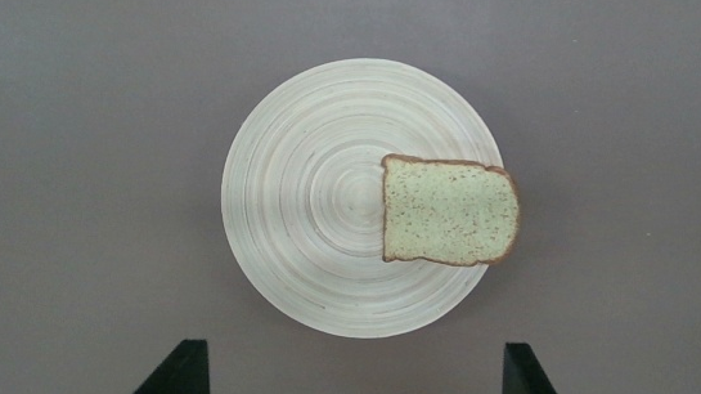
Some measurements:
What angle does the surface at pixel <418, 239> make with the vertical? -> 74°.
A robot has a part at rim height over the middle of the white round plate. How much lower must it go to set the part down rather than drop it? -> 3.0 centimetres.
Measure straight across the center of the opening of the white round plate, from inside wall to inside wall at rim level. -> 27.8 centimetres.
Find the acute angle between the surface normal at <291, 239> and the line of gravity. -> 14°.
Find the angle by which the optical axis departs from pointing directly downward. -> 12°.
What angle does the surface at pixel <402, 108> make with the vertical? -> 70°.
